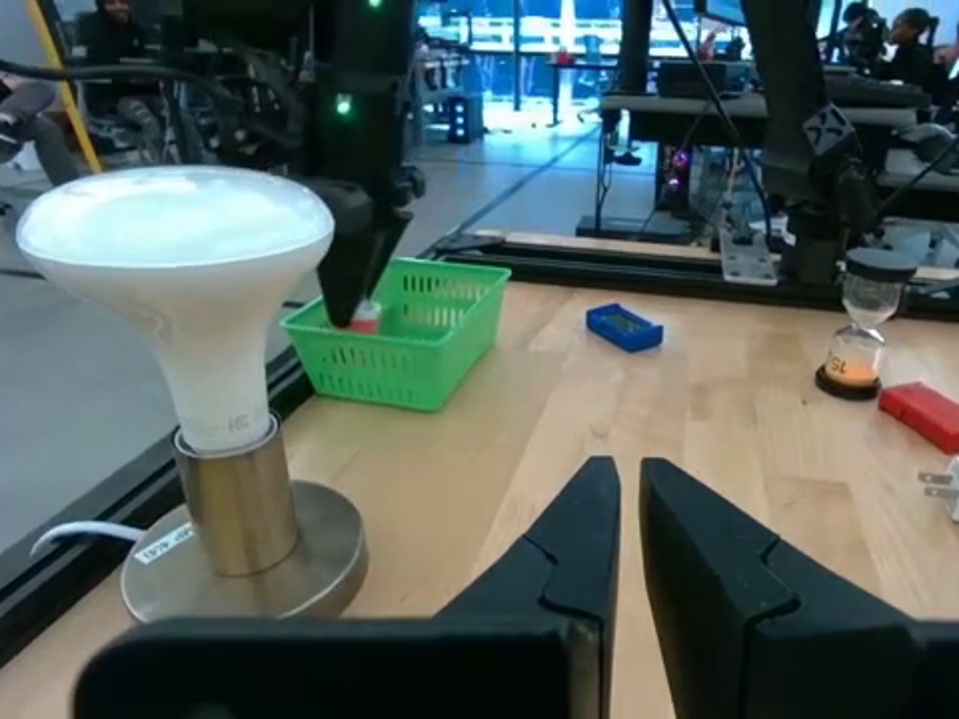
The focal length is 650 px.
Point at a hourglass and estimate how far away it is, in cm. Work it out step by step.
Location: (876, 268)
Opposite edges: (840, 396), (885, 250)
Size in the image = √((885 - 840)² + (396 - 250)²) = 153 px
Real size ≈ 10.4 cm
Distance from the camera = focal length · real size / size in the image = 650 · 10.4 / 153 = 44.2 cm
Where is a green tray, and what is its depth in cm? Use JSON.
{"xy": [402, 368], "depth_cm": 40.7}
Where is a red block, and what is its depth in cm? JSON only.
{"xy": [934, 416], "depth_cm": 40.8}
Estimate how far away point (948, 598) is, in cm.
29.3
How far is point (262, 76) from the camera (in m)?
0.345
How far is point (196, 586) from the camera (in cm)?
26.2
